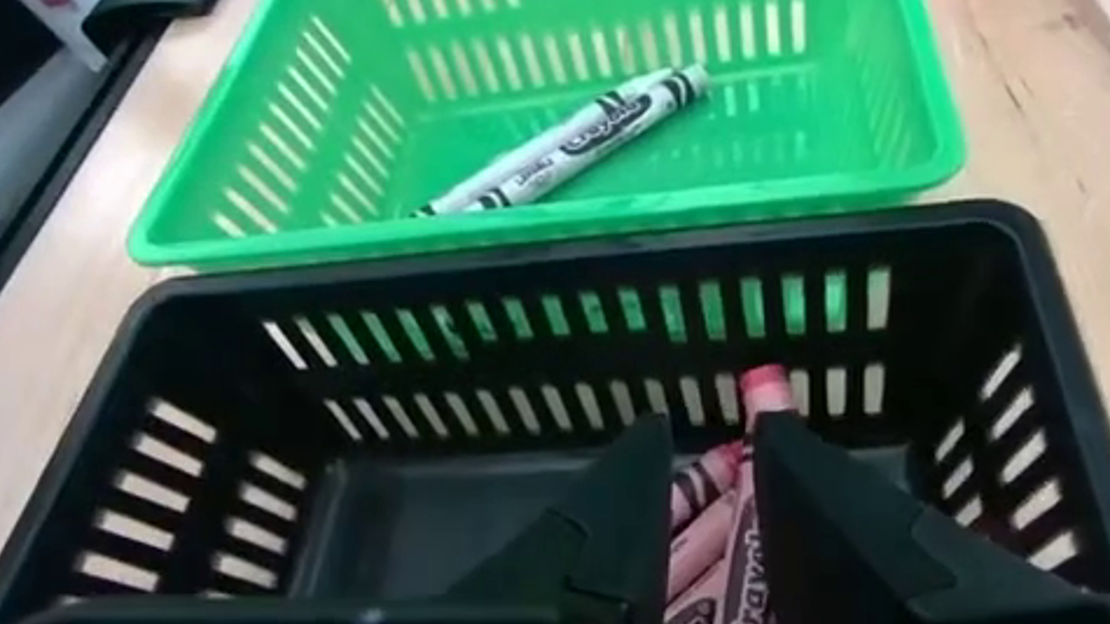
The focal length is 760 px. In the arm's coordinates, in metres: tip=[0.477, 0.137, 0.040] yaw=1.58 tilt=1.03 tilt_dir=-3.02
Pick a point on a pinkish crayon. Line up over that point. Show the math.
Pinkish crayon: at (720, 522)
Spot straight below the gripper: (743, 520)
Error right in the image ≈ -0.004 m
Error up in the image ≈ 0.000 m
Image right, in the arm's axes = (cos(yaw), sin(yaw)) = (cos(1.58), sin(1.58)) = (-0.009, 1.000)
Image up, in the arm's axes = (-sin(yaw), cos(yaw)) = (-1.000, -0.009)
Move = error right × image right + error up × image up = -0.004 × (-0.009, 1.000) + 0.000 × (-1.000, -0.009) = (0.000, -0.004) m
New position = tip + move = (0.477, 0.137) + (0.000, -0.004) = (0.477, 0.133) m
Length of the move = √(0.000² + (-0.004)²) = 0.004 m
Lined up before moving (within 0.02 m)? 0.004 < 0.02, so yes
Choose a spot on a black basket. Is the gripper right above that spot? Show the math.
Black basket: at (211, 389)
Spot straight below the gripper: (743, 520)
Error right in the image ≈ -0.097 m
Error up in the image ≈ 0.024 m
Image right, in the arm's axes = (cos(yaw), sin(yaw)) = (cos(1.58), sin(1.58)) = (-0.009, 1.000)
Image up, in the arm's axes = (-sin(yaw), cos(yaw)) = (-1.000, -0.009)
Move = error right × image right + error up × image up = -0.097 × (-0.009, 1.000) + 0.024 × (-1.000, -0.009) = (-0.023, -0.097) m
New position = tip + move = (0.477, 0.137) + (-0.023, -0.097) = (0.454, 0.040) m
Length of the move = √((-0.023)² + (-0.097)²) = 0.100 m
Lined up (within 0.02 m)? 0.100 ≥ 0.02, so no
